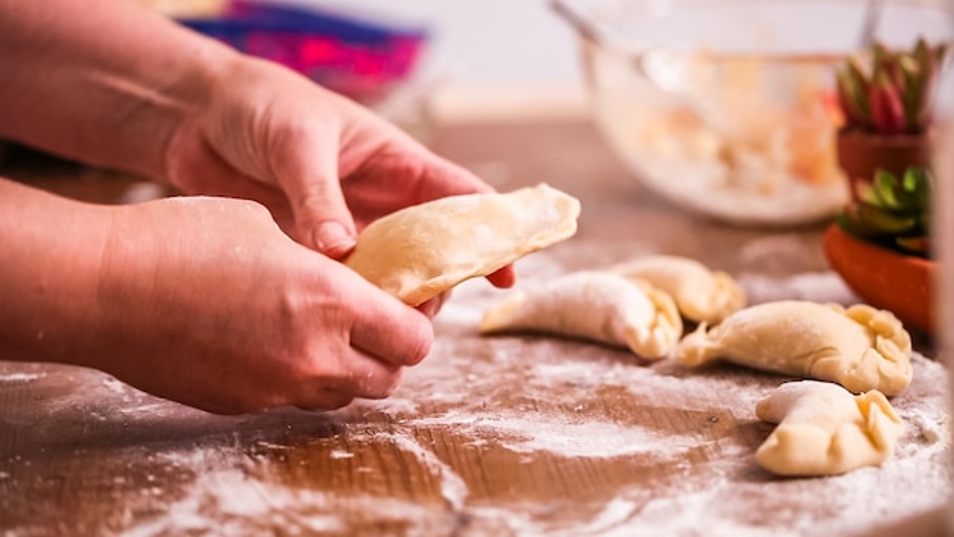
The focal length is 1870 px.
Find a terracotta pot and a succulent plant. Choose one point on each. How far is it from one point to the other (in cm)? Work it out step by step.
Terracotta pot: pixel (884, 278), depth ≈ 91.0 cm
Succulent plant: pixel (890, 87), depth ≈ 101.2 cm
Offset in the image plane ≈ 10.6 cm
Depth offset = 101.2 − 91.0 = 10.2 cm
Distance = √(offset in the image plane² + depth offset²) = √(10.6² + 10.2²) = 14.7 cm
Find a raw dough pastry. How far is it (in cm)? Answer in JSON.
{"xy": [809, 344], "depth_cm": 85.1}
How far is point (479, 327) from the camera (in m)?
0.95
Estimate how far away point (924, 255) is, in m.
0.90
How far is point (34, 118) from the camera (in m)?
0.97
